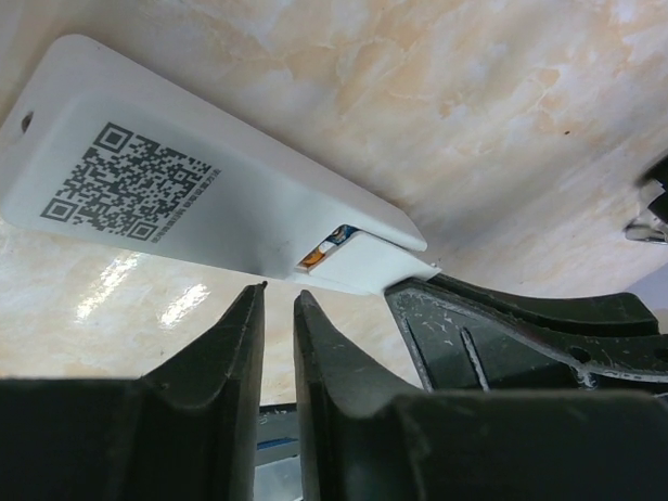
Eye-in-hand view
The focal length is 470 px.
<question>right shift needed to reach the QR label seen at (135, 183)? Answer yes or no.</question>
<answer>No.</answer>
